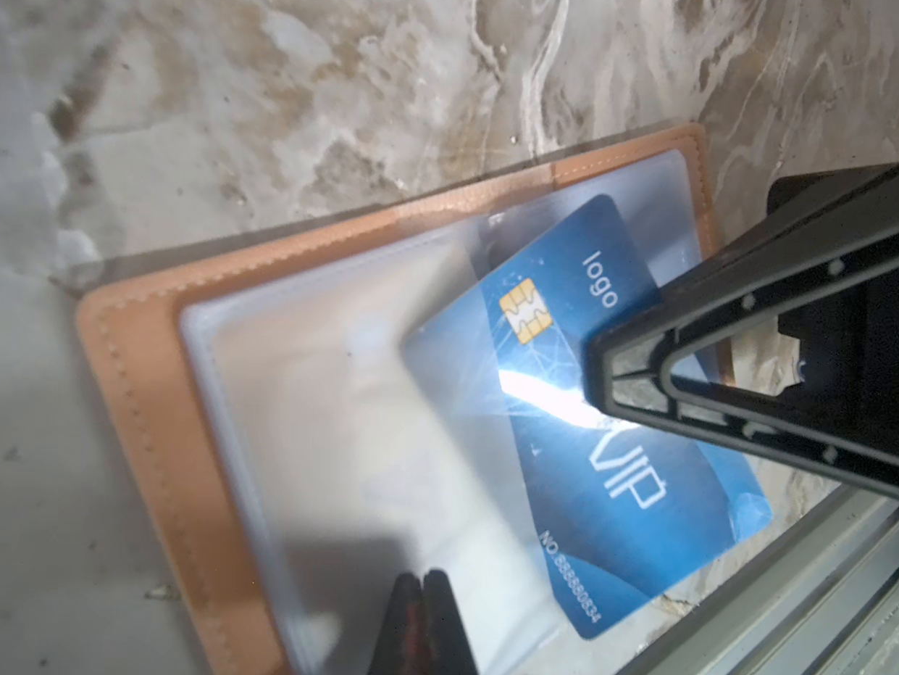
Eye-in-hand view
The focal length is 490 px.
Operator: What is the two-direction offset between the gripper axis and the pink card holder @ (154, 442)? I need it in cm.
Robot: left by 4.5, up by 3.3
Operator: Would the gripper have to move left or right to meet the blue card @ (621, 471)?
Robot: right
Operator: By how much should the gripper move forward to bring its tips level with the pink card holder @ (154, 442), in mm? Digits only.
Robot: 6
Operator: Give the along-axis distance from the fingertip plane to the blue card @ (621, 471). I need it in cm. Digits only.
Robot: 2.5
